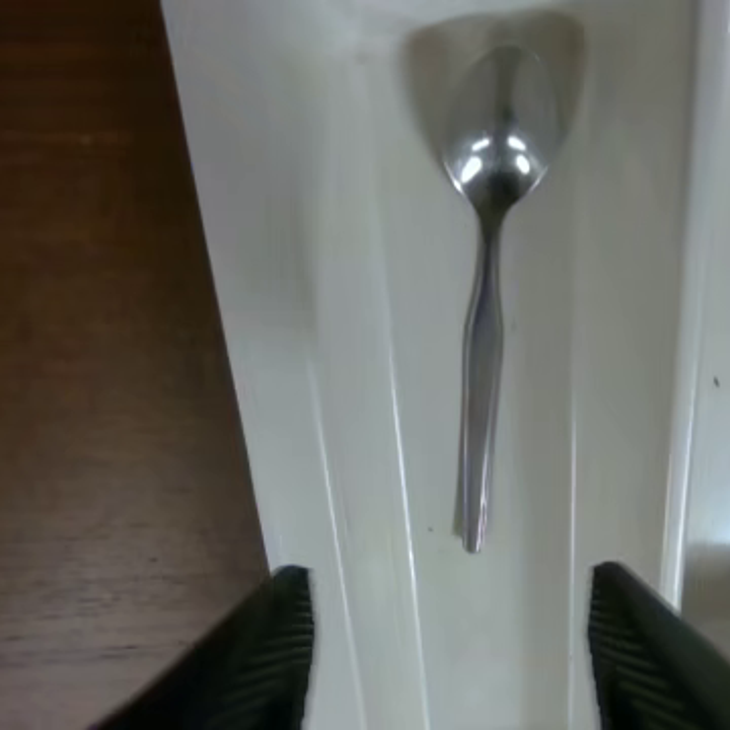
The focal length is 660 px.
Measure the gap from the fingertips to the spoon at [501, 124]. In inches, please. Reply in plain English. About 4 inches straight-line.
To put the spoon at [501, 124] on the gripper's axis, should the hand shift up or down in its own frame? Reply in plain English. Go up.
